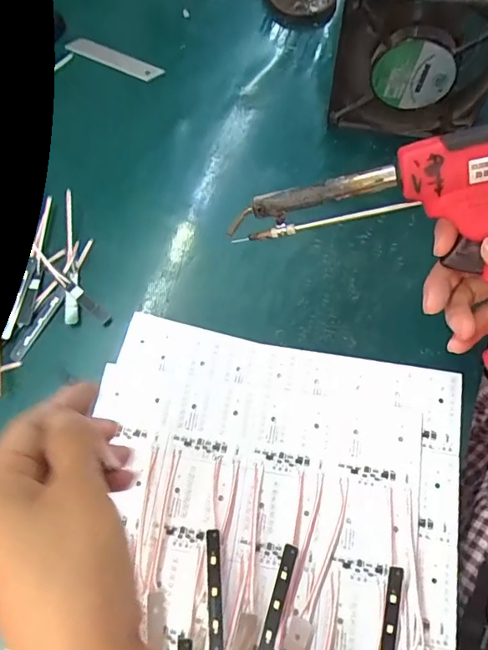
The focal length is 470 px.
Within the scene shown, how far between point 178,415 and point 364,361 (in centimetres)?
13.9

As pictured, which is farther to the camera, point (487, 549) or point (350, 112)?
point (350, 112)

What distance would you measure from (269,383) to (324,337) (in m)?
0.056

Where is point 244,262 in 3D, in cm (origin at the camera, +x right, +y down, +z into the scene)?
(0.0, -5.1, 38.5)

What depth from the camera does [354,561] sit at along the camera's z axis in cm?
29.5

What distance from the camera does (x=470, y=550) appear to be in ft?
1.158

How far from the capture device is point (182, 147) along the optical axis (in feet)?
1.355

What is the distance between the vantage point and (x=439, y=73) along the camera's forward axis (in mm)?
343

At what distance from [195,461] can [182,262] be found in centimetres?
15.9

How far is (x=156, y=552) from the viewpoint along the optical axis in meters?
0.300

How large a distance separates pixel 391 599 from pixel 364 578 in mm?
21

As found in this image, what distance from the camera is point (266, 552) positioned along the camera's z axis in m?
0.299

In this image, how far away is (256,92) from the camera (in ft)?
1.425

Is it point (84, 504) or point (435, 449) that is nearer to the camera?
point (84, 504)

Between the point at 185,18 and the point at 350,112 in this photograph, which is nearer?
the point at 350,112

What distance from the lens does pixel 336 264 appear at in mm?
374

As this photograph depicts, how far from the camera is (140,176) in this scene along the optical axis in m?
0.411

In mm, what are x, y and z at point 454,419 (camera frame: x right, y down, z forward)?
(146, 65, 323)

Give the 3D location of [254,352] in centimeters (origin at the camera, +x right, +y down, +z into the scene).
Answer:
(0.8, 2.1, 34.6)

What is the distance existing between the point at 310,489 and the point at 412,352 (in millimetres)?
126

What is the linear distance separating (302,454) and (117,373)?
145 millimetres

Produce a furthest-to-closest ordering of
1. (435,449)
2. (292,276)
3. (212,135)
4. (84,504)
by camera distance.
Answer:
(212,135)
(292,276)
(435,449)
(84,504)

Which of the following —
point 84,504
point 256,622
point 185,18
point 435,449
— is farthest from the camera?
point 185,18
